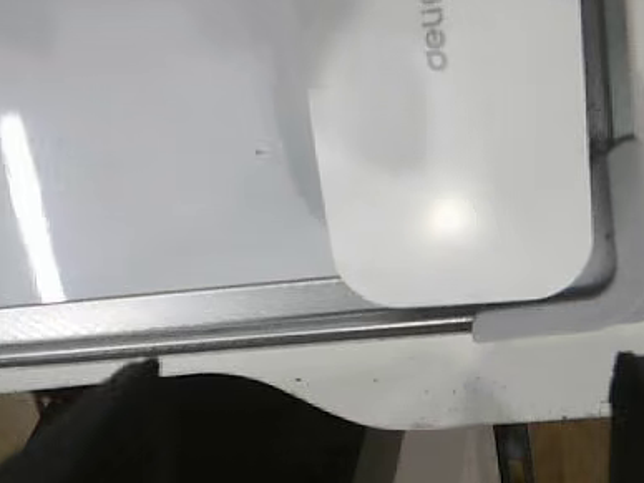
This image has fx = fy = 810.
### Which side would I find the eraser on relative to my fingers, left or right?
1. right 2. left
1.

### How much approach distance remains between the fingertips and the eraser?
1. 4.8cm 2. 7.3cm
2.

